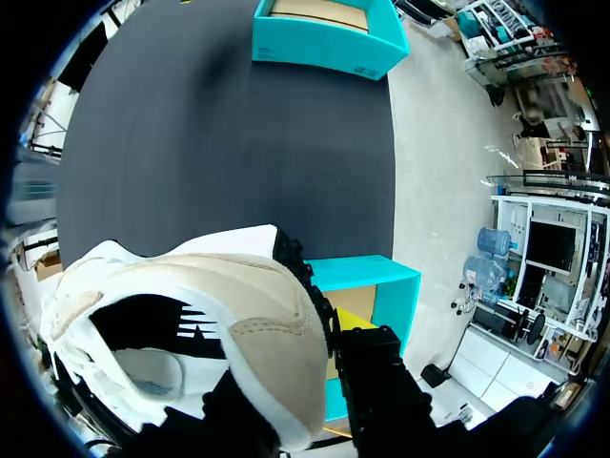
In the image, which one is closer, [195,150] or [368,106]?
[195,150]

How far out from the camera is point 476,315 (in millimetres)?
1898

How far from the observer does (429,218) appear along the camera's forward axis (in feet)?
4.705

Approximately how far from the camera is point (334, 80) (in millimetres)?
345

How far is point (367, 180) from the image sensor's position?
1.308ft

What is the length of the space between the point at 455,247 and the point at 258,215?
1.869 metres

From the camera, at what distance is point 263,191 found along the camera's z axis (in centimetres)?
34.8

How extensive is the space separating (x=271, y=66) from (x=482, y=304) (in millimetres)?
2431

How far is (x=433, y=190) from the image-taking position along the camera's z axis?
140.8cm

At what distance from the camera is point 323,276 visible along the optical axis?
293 mm

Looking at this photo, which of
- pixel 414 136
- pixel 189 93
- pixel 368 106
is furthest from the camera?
pixel 414 136

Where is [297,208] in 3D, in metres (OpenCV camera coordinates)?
(-0.038, -0.049, 0.370)

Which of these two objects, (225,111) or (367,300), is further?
(367,300)

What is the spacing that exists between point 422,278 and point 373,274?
58.18 inches

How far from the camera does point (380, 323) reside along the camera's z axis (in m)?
0.405

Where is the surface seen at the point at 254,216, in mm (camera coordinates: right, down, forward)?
(-117, -34, 351)

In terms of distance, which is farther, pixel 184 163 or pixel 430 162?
pixel 430 162

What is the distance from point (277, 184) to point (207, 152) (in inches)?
6.00

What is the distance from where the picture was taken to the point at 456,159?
4.759ft

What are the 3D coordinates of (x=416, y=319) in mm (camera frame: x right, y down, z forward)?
(909, 776, 1573)

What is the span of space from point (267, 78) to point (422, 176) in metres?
1.398

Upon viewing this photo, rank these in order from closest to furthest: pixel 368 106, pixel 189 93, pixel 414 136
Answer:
pixel 189 93
pixel 368 106
pixel 414 136

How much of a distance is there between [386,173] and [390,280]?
242 mm
